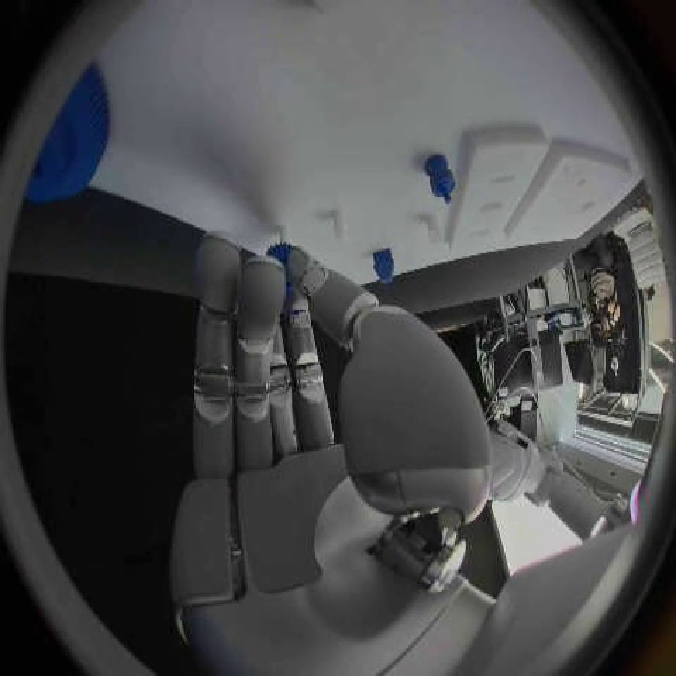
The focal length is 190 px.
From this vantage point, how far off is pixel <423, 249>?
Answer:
7.1 in
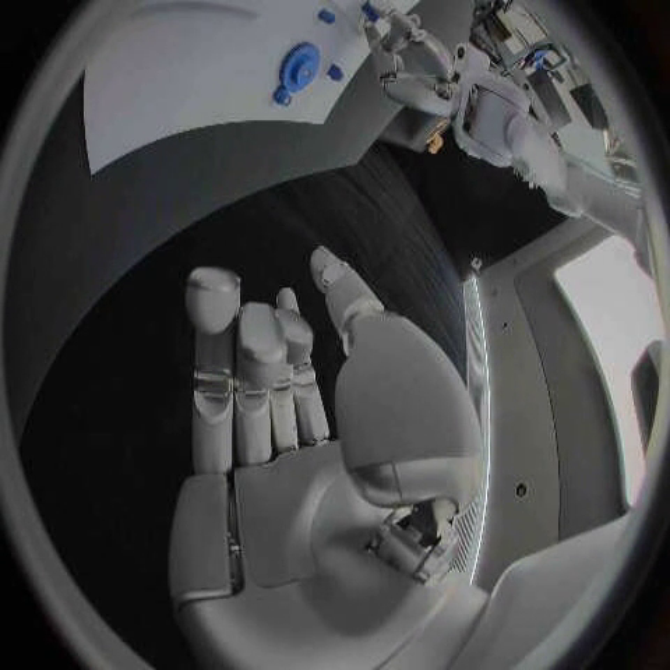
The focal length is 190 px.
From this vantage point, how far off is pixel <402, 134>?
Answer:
38.6 in
